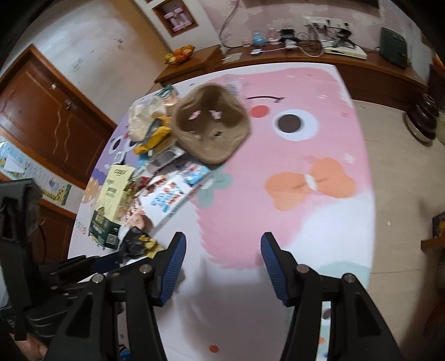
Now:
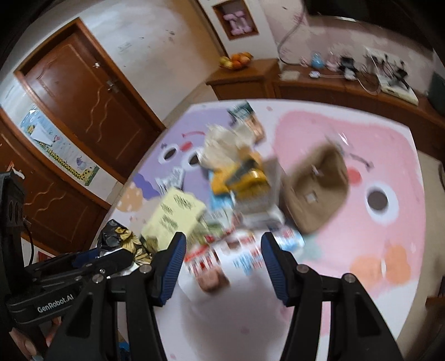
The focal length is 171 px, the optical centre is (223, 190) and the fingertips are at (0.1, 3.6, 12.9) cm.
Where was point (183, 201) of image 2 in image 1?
[120, 171]
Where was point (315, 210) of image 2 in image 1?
[219, 145]
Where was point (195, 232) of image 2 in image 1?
[126, 189]
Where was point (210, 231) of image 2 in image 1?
[134, 183]
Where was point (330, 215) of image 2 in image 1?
[236, 146]
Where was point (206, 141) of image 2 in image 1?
[130, 119]
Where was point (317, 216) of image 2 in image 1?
[221, 149]
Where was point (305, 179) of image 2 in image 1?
[206, 123]
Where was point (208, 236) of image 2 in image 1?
[132, 187]
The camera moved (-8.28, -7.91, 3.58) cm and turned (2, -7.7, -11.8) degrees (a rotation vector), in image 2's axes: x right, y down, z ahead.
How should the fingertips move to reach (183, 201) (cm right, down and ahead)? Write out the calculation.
In image 1: (120, 171)
Lens distortion: too large to triangulate
Estimated depth ≈ 27.2 cm
Right of the camera = (x - centre x) × depth / focal length = (183 - 223) × 27.2 / 171 = -6.4 cm
Down from the camera = (y - centre y) × depth / focal length = (201 - 190) × 27.2 / 171 = 1.7 cm
Offset = (right, down, depth) - fingertips = (-6.4, 1.7, 27.2) - (0.1, 3.6, 12.9) = (-6.5, -1.9, 14.3) cm
Would the fingertips close on that exact spot? no
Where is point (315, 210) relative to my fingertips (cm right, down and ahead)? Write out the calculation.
In image 1: (219, 145)
Lens distortion: too large to triangulate
Estimated depth ≈ 19.7 cm
Right of the camera ≈ 11.9 cm
Down from the camera ≈ 2.6 cm
Offset = (right, down, depth) - fingertips = (11.9, 2.6, 19.7) - (0.1, 3.6, 12.9) = (11.8, -1.0, 6.8) cm
Would the fingertips close on that exact spot? no
